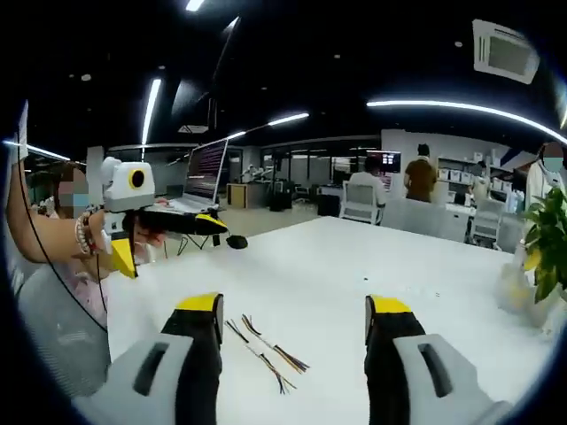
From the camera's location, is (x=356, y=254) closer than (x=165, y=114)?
Yes

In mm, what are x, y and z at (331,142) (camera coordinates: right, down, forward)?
(1188, -2058, 4971)

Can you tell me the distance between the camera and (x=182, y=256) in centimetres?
55.4

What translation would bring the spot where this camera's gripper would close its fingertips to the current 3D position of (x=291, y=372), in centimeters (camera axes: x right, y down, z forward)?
(-0.9, 17.1, 7.1)

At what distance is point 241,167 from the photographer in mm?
5204

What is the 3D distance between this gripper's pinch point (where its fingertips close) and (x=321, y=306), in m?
0.270

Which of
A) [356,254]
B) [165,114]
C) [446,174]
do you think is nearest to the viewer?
[356,254]

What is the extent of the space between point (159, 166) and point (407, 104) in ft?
21.685

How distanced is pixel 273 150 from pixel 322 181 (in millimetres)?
1762

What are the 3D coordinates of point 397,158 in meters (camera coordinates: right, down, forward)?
(1.853, -0.972, 2.754)

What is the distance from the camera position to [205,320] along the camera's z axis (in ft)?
0.248

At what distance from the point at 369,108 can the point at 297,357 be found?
4.641 m

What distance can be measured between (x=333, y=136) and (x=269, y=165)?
206.2 centimetres

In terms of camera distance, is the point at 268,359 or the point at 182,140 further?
the point at 182,140

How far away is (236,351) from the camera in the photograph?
0.753 feet

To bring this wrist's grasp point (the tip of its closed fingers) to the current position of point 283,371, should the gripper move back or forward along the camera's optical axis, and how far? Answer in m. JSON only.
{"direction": "forward", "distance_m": 0.072}

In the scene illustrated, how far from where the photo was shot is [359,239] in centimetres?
77.2

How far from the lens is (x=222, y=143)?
0.620 m

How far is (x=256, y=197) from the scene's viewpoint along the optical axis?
4.914 meters

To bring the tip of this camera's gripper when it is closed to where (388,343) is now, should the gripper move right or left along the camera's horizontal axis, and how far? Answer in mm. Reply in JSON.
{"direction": "right", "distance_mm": 31}

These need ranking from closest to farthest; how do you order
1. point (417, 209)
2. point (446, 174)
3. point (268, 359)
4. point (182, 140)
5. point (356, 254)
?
point (268, 359)
point (356, 254)
point (417, 209)
point (446, 174)
point (182, 140)

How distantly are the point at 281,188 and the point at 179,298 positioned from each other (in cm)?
492.9

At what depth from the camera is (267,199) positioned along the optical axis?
5157 mm

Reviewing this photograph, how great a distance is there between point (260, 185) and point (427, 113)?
484.7 centimetres

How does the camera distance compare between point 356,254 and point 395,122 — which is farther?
point 395,122

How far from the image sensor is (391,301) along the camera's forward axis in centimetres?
9.1

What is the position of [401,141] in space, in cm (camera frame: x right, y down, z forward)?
(307.3, -203.7, 420.3)
